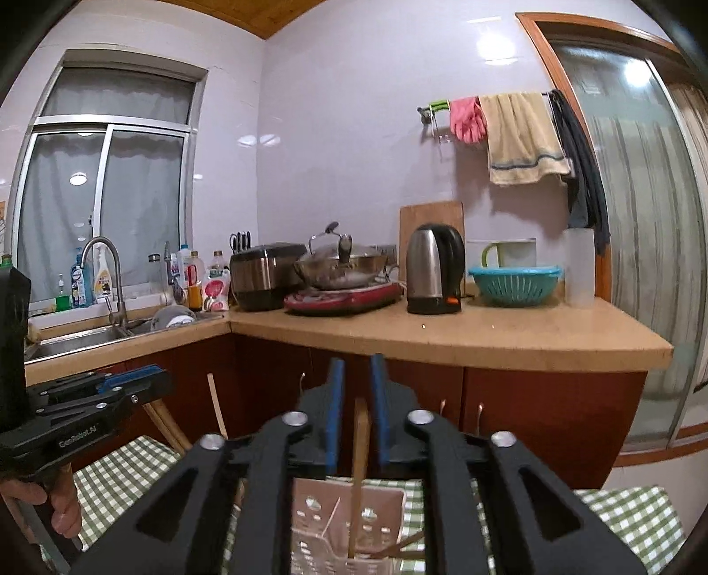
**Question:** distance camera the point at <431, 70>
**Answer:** 84.2 centimeters

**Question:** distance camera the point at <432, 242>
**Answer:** 65.0 centimeters

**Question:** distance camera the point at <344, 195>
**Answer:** 118.2 centimeters

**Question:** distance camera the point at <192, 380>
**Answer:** 70.1 centimeters

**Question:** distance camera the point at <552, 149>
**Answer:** 59.8 centimeters

